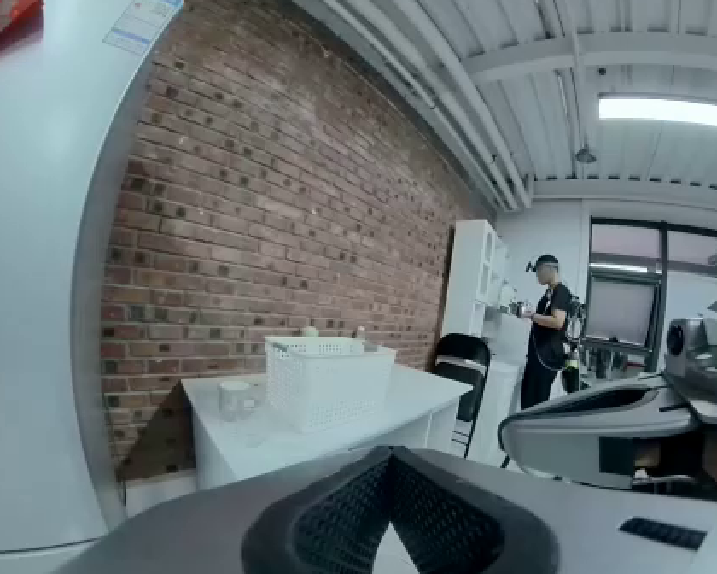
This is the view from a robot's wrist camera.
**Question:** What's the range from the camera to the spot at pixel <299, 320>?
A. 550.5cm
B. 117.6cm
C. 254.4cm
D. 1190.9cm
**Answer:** B

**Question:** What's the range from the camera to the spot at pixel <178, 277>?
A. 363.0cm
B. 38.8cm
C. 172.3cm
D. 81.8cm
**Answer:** D

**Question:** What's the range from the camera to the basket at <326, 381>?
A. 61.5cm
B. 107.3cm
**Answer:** A

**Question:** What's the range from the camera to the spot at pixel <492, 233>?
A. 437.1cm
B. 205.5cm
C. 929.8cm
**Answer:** B

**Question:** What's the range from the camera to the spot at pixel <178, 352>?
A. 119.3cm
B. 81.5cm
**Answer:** B

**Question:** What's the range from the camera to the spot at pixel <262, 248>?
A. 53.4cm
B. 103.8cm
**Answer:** B

